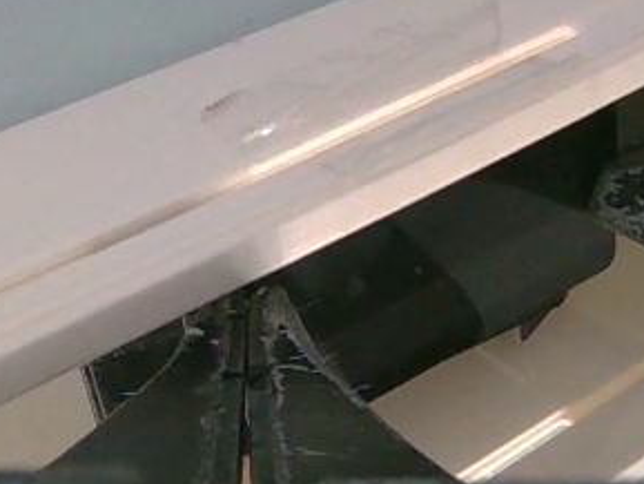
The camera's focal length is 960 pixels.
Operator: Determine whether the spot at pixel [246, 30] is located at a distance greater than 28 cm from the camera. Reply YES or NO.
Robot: NO.
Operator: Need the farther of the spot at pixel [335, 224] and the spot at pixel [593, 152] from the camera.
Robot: spot at pixel [593, 152]
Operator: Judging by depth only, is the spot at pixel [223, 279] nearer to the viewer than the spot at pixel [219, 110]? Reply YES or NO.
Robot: YES.
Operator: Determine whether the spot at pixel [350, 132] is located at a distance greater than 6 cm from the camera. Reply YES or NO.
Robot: YES.
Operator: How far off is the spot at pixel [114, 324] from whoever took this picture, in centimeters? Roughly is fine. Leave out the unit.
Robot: 11
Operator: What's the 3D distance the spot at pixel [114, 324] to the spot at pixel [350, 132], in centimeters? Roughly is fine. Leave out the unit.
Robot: 5
